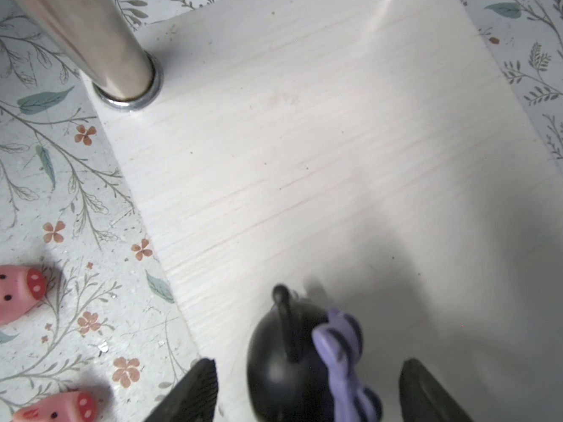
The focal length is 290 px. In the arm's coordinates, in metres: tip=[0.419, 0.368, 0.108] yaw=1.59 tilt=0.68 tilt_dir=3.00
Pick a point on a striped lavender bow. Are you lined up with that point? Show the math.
Striped lavender bow: at (348, 390)
Going straight down, the gripper lands at: (307, 374)
Offset right in the image ≈ 0.007 m
Offset up in the image ≈ 0.004 m
Image right, in the arm's axes = (cos(yaw), sin(yaw)) = (cos(1.59), sin(1.59)) = (-0.019, 1.000)
Image up, in the arm's axes = (-sin(yaw), cos(yaw)) = (-1.000, -0.019)
Move = offset right × image right + offset up × image up = 0.007 × (-0.019, 1.000) + 0.004 × (-1.000, -0.019) = (-0.004, 0.007) m
Goal = tip + move = (0.419, 0.368) + (-0.004, 0.007) = (0.415, 0.375) m
Length of the move = √((-0.004)² + 0.007²) = 0.008 m
Lined up (within 0.02 m)? 0.008 < 0.02, so yes
